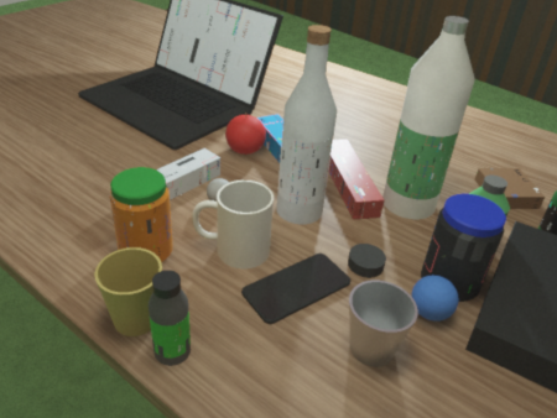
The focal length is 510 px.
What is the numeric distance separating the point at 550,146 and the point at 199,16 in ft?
2.64

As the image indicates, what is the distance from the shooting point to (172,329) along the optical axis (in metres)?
0.56

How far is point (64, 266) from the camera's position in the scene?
0.71 m

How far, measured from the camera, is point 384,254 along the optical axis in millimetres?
745

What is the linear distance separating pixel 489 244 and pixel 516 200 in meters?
0.28

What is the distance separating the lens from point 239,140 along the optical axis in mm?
925

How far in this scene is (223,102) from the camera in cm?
111.1

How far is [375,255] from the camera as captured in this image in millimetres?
742

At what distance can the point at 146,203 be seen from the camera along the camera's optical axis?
0.65 metres

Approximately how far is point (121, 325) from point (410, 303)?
33.9 cm

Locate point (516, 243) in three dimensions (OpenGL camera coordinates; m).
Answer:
(0.336, -0.047, -0.745)

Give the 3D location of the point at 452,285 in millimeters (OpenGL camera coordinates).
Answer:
(218, -95, -662)

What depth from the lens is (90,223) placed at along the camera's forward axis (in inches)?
30.80

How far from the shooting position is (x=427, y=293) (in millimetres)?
649

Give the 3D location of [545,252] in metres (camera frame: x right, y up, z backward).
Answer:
(0.369, -0.060, -0.733)
